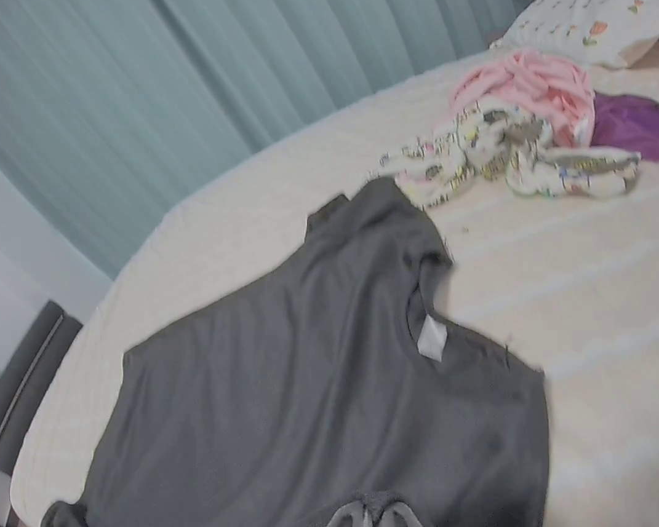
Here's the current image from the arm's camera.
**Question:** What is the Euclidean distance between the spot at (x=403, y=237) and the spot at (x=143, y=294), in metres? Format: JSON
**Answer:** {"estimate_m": 0.758}

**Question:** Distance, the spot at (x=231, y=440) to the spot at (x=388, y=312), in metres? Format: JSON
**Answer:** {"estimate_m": 0.202}

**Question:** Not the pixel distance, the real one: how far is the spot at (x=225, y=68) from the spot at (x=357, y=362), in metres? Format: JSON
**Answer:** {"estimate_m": 1.702}

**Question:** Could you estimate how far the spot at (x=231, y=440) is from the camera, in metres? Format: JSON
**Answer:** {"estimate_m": 0.278}

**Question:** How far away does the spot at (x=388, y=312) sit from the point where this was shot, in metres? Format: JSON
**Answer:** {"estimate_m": 0.299}

